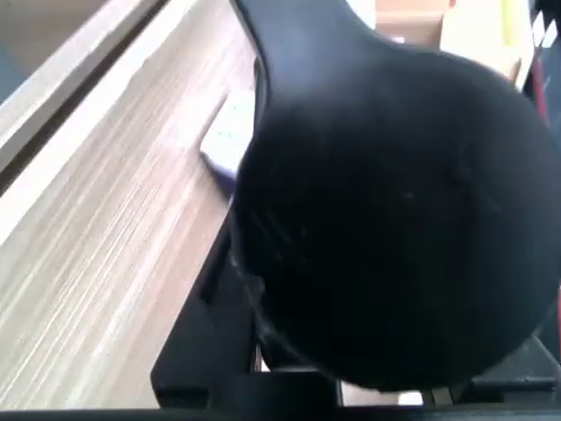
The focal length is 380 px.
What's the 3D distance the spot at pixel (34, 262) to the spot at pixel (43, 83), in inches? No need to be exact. 7 inches
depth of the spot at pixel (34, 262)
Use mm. 256 millimeters
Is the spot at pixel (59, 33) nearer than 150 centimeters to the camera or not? yes
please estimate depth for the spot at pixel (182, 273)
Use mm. 431 millimeters
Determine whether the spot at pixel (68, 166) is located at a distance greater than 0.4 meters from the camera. no
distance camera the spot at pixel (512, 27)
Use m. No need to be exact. 0.89 meters
